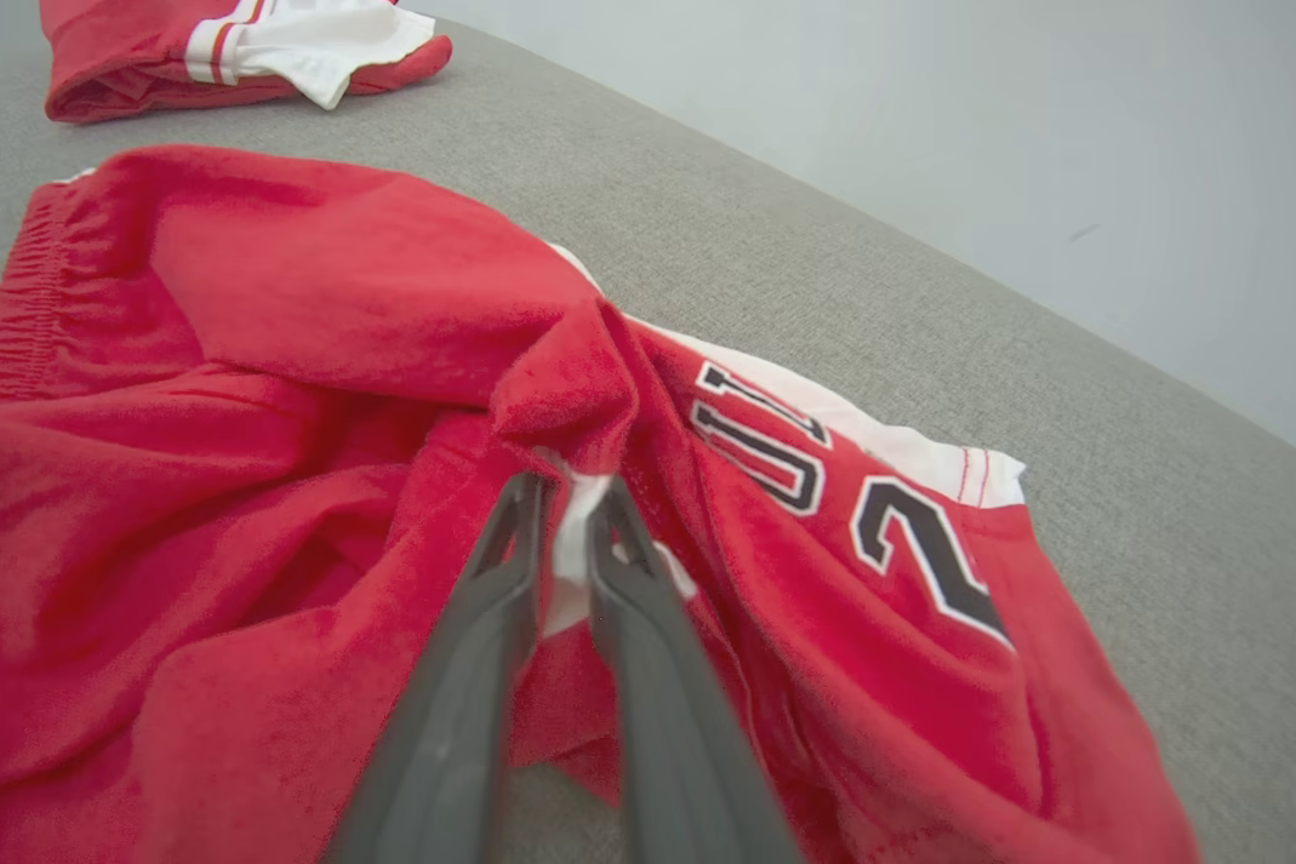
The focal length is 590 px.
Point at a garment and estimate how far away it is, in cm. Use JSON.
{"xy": [150, 47], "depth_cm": 24.6}
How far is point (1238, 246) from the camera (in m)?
0.335
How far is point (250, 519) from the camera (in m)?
0.125
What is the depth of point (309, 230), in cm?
15.4
